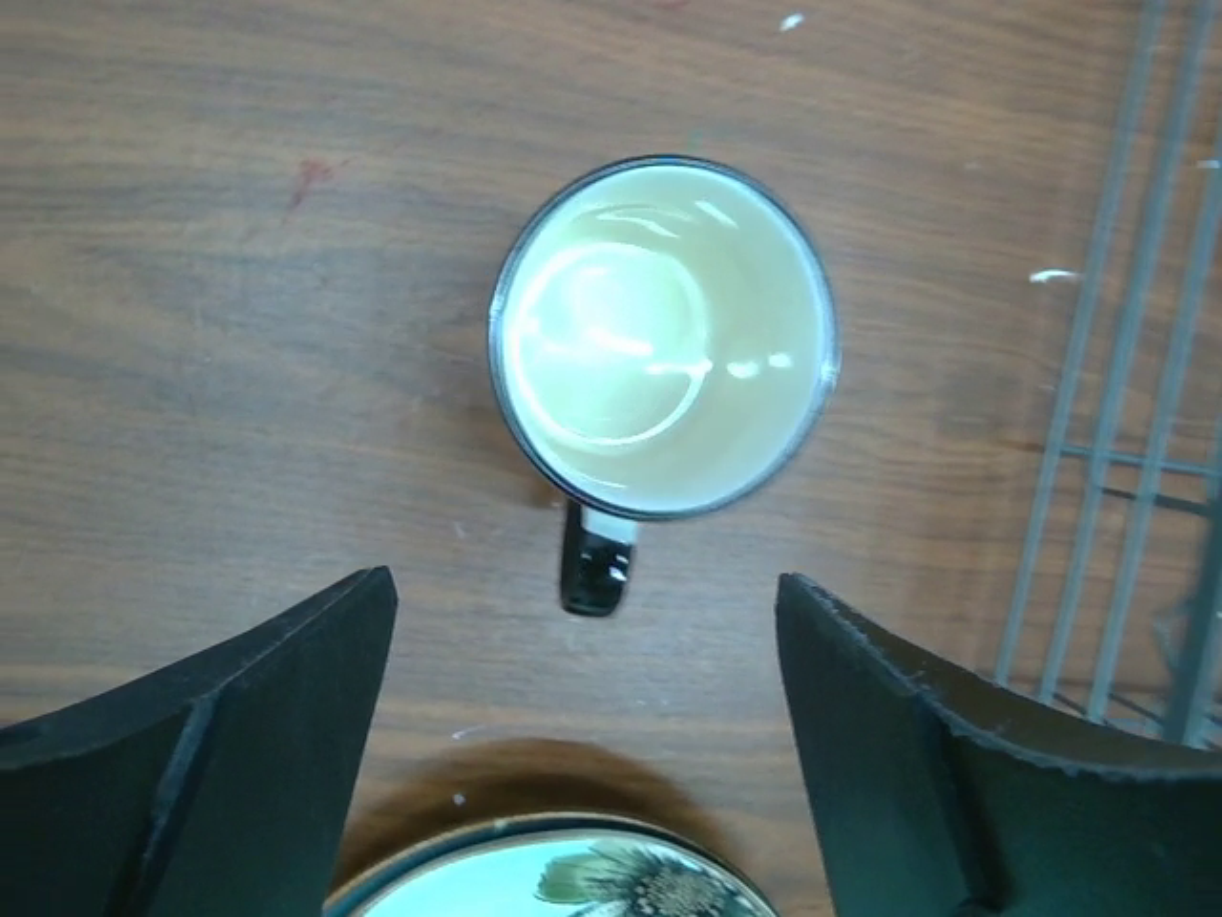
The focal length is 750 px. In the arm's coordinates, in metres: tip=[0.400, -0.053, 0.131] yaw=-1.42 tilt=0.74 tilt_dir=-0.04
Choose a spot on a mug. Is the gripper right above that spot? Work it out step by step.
Mug: at (663, 341)
Going straight down, the gripper lands at: (537, 492)
Gap right in the picture ≈ 0.045 m
Gap up in the picture ≈ 0.054 m
Picture right, in the arm's axes = (cos(yaw), sin(yaw)) = (cos(-1.42), sin(-1.42)) = (0.150, -0.989)
Picture up, in the arm's axes = (-sin(yaw), cos(yaw)) = (0.989, 0.150)
Move = gap right · picture right + gap up · picture up = 0.045 · (0.150, -0.989) + 0.054 · (0.989, 0.150) = (0.060, -0.036) m
Goal = tip + move = (0.400, -0.053) + (0.060, -0.036) = (0.460, -0.089) m
Length of the move = √(0.060² + (-0.036)²) = 0.070 m
Lined up (within 0.02 m)? 0.070 ≥ 0.02, so no
